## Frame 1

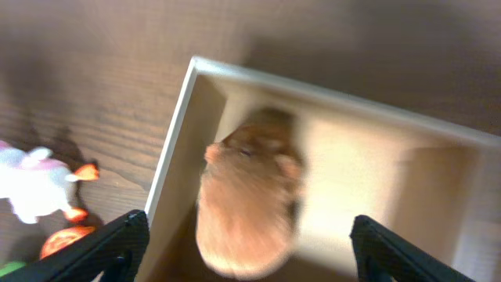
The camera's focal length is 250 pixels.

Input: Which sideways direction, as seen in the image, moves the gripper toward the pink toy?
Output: Left.
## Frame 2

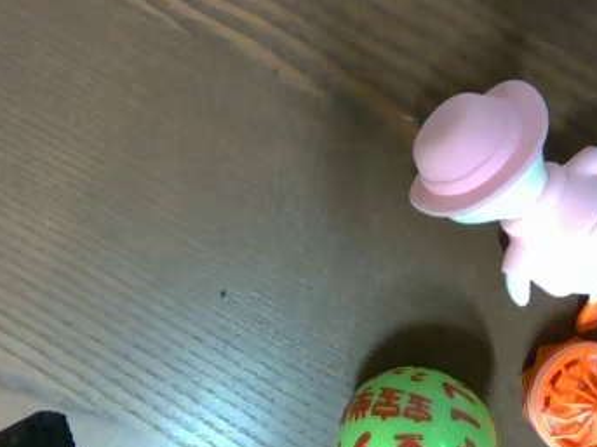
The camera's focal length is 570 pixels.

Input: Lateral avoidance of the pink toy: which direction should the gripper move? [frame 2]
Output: Left.
